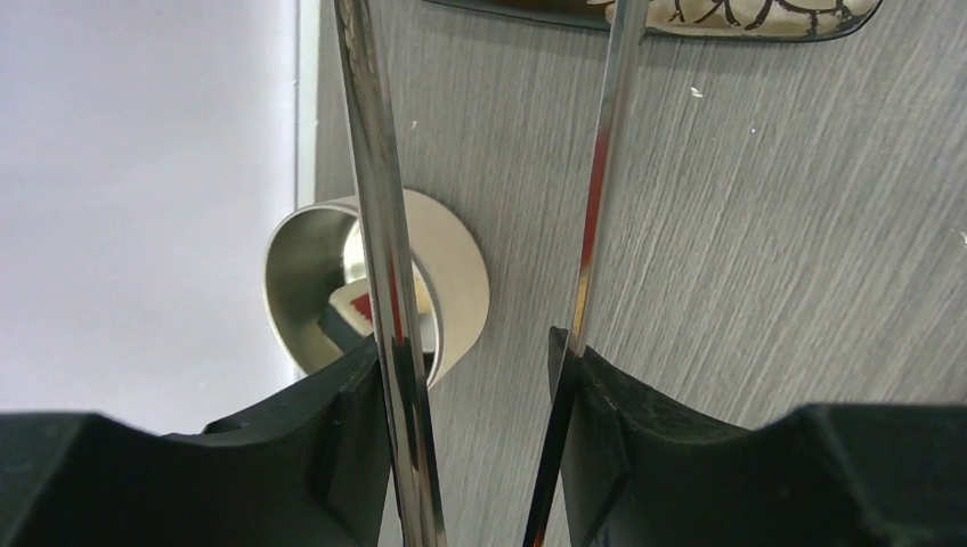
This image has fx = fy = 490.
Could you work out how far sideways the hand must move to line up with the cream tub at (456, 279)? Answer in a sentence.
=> For the fingers to line up with the cream tub at (456, 279), the hand should shift 11 mm to the left.
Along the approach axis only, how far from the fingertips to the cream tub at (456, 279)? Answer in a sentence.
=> Along the gripper's pointing direction, the cream tub at (456, 279) lies ahead of the fingertips by 76 mm.
